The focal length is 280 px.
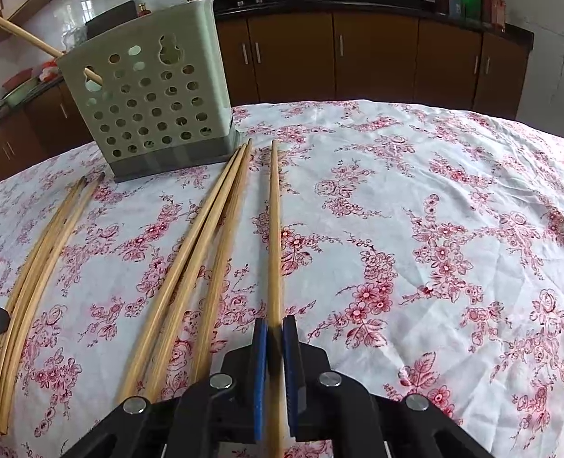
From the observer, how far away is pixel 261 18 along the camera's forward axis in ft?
3.25

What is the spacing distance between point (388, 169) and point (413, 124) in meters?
0.11

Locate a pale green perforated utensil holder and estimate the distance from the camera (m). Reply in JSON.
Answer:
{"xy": [149, 96], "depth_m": 0.187}

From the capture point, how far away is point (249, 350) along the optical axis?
94 mm

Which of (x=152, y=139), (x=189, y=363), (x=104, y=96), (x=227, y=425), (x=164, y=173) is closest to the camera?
(x=227, y=425)

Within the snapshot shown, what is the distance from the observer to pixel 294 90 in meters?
1.26

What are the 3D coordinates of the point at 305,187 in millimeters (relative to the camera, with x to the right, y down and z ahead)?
(17, -31, 203)

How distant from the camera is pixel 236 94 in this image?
1.27 meters

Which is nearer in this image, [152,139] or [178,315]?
[178,315]

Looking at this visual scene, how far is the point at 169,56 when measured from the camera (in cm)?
16.6

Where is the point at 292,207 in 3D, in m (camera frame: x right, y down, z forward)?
(0.007, -0.014, 0.188)

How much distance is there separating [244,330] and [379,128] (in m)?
0.24

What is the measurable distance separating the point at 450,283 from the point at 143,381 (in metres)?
0.17

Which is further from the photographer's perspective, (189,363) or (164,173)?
(164,173)

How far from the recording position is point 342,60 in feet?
3.70

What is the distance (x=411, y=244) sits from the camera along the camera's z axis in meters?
0.16

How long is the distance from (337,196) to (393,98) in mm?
1347

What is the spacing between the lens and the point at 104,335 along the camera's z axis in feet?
0.42
